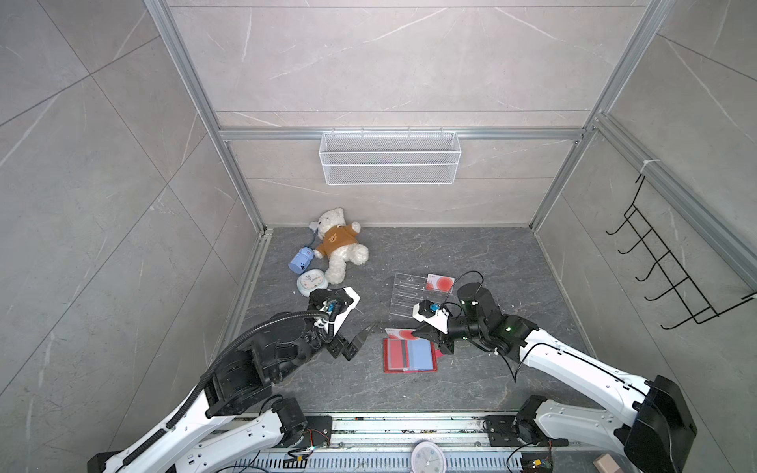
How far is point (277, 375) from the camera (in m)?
0.464
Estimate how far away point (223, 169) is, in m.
0.999
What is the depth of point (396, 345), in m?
0.899
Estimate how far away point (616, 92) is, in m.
0.835
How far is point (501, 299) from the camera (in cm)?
101.0
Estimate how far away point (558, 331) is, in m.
0.936
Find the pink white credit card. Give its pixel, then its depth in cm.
(434, 282), 93.7 cm
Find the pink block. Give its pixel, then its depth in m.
(603, 464), 0.687 m
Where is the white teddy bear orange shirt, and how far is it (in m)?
(338, 241), 1.072 m
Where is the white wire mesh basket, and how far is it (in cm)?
(365, 161), 90.2 cm
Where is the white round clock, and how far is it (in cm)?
(427, 457), 69.7 cm
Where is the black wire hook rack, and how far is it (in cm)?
(648, 234), 73.9 cm
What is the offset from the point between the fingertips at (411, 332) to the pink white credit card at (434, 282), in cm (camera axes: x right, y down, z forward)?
9.1, -10.8, 19.6
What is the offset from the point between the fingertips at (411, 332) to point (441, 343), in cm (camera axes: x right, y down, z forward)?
5.8, -0.3, -9.6
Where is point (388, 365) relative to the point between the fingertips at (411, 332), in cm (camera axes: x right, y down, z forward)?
-6.0, 13.0, 11.7
